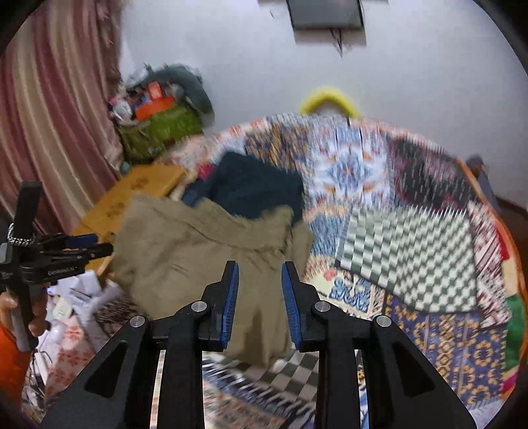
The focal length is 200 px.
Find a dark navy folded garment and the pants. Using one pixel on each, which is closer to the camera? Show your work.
Dark navy folded garment: at (257, 184), depth: about 38.6 cm
Pants: at (204, 250), depth: about 27.3 cm
Comparison: 27.3 < 38.6
Closer to the camera: pants
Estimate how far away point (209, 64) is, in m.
1.161
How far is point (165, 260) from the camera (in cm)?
27.8
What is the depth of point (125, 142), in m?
1.397
